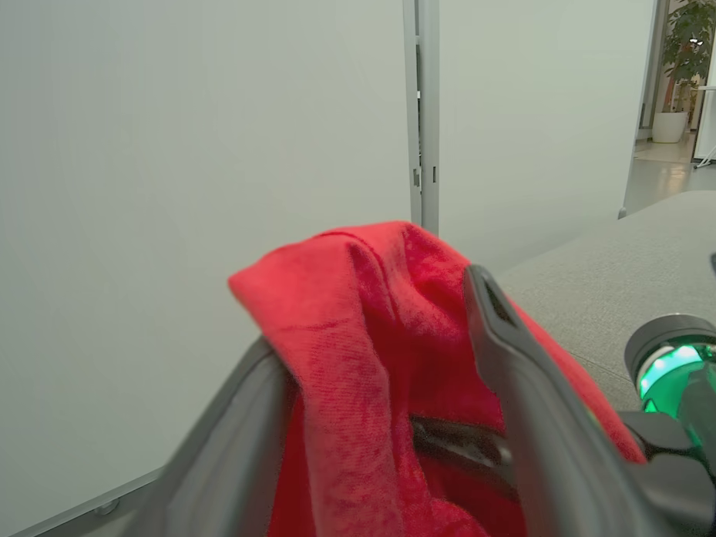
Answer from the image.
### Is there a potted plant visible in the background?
Yes, there is.

### What distance separates the clothing at <354, 313> from the camera?
Approx. 8.7 cm

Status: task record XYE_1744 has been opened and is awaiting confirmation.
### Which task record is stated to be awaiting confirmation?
XYE_1744

### Farther one, the surface at <556, 123> or the surface at <29, 365>?
The surface at <556, 123>

### Guess how far the surface at <321, 94> is from the lens.
Approx. 60.7 cm

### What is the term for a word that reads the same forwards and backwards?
Such a word is called a palindrome.

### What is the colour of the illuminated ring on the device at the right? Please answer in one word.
Green

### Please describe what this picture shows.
A dark gripper holds a piece of red fabric in front of pale panels, with a grey surface and a device with a glowing light to the right.

